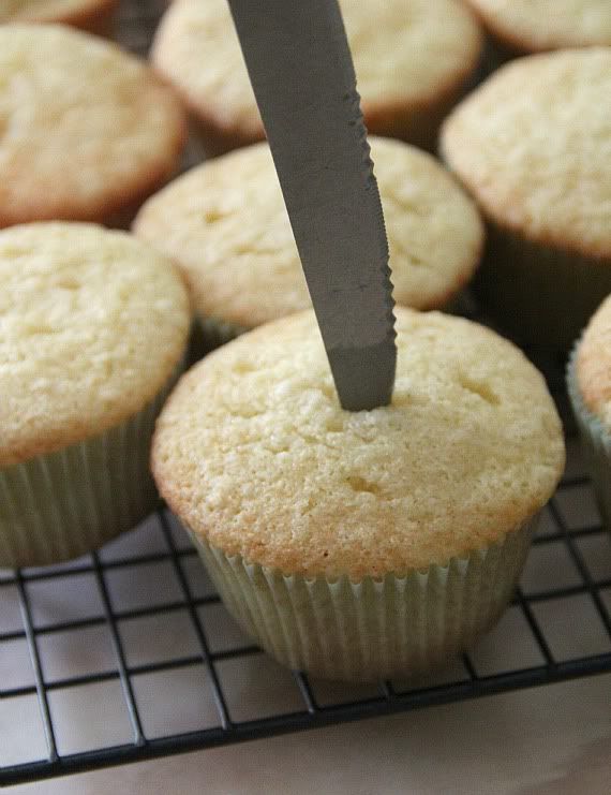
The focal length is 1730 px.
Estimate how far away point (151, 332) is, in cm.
34.7
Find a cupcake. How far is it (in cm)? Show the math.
Location: (361, 490)
Endpoints: (162, 494), (554, 487)
Size in pixels = √((554 − 162)² + (494 − 487)²) = 392 px
Actual size ≈ 7.1 cm
Distance = focal length × actual size / size in pixels = 1730 × 7.1 / 392 = 31.3 cm
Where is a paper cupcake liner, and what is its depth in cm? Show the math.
Location: (369, 611)
Endpoints: (234, 617), (507, 601)
Size in pixels = √((507 − 234)² + (617 − 601)²) = 273 px
Actual size ≈ 5.0 cm
Distance = focal length × actual size / size in pixels = 1730 × 5.0 / 273 = 31.7 cm
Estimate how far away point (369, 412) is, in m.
0.316
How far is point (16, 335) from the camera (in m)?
0.338
